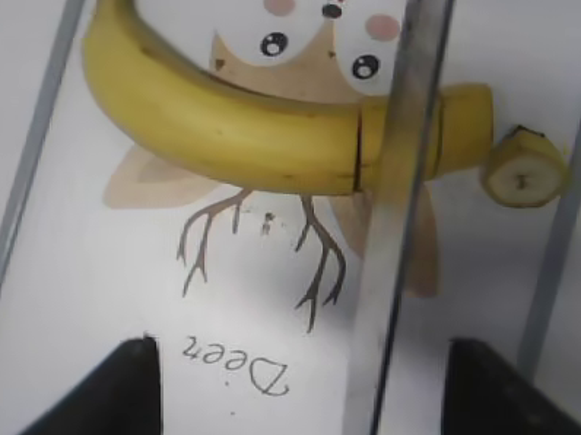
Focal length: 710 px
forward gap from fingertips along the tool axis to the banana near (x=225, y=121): 14 centimeters
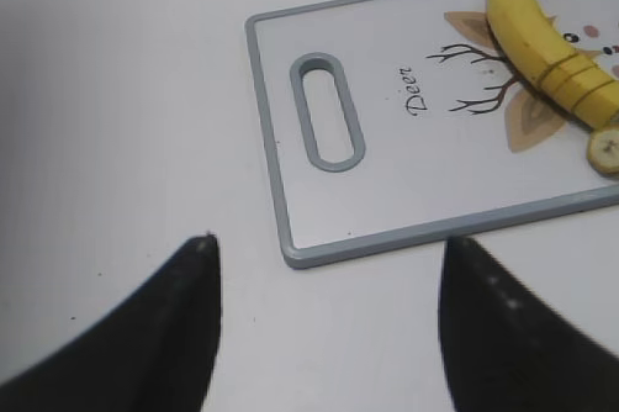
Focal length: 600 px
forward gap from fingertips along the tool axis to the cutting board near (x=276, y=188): 25 centimeters
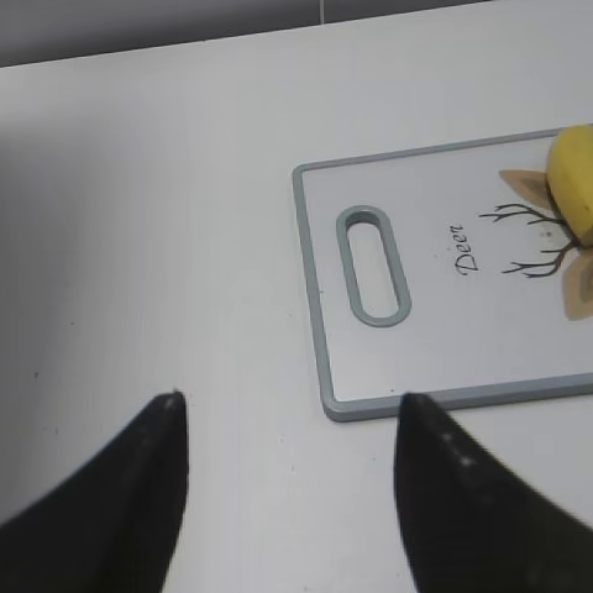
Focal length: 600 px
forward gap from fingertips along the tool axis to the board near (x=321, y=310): 27 centimeters
